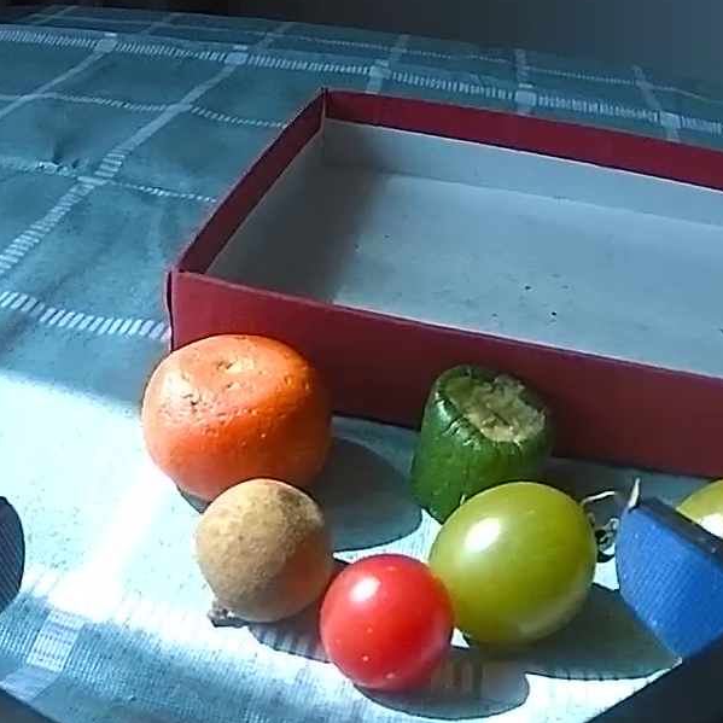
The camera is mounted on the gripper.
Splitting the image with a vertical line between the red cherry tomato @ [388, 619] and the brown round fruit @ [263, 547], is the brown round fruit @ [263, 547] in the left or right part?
Left
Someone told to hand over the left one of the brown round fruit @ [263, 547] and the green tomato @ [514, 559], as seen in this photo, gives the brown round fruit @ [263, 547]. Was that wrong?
No
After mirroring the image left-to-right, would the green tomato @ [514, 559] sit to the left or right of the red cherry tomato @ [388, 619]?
Left
